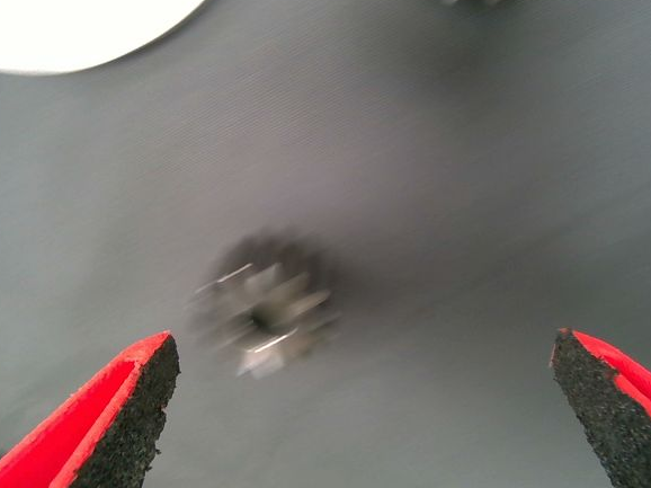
Estimate how far the blurred gear near x=264, y=309 lies from the spot at x=278, y=114 in the physical scene. Report lengths in m. Roughly is fine.
=> approximately 0.06m
What's the depth to the blurred gear near x=264, y=309 (m)? Roughly is fine.
=> approximately 0.13m
Please tell me whether the spot at x=81, y=283 or the spot at x=498, y=130 is farther from the camera.
=> the spot at x=81, y=283
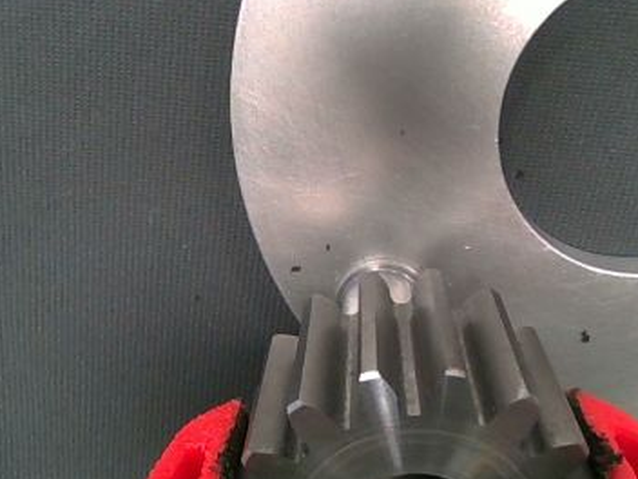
Estimate how far the spot at x=274, y=282 lies from the shiny round disc near x=372, y=77 in the physical scene. Report lengths in m. Roughly is fine.
=> approximately 0.04m
What's the depth to the shiny round disc near x=372, y=77 (m)? Roughly is fine.
=> approximately 0.11m
Please tell me whether the spot at x=401, y=421 or the spot at x=274, y=282 is farther from the camera.
=> the spot at x=274, y=282
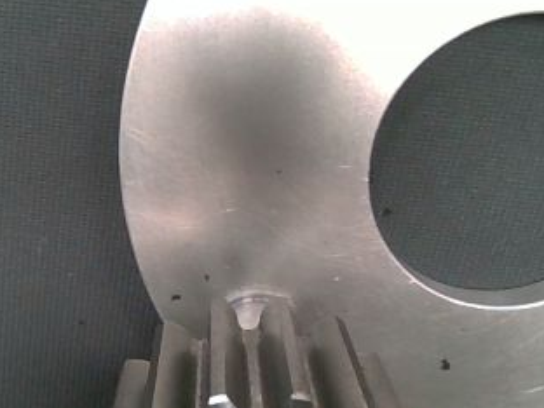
Estimate how far the spot at x=115, y=27 lies from the shiny carrier disc near x=272, y=112 in the physical scene. Report lengths in m. Roughly is fine.
=> approximately 0.03m
What's the depth to the spot at x=115, y=27 (m)? Roughly is fine.
=> approximately 0.12m
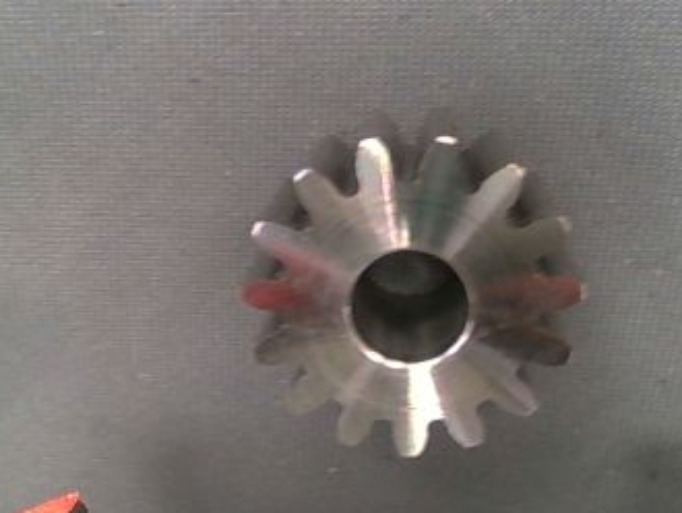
Estimate how far the spot at x=46, y=183 lies from the gear near x=412, y=303 in the physical scene. Report lengths in m. Roughly is fine.
=> approximately 0.06m
What's the depth to the gear near x=412, y=303 (m)? Roughly is fine.
=> approximately 0.11m
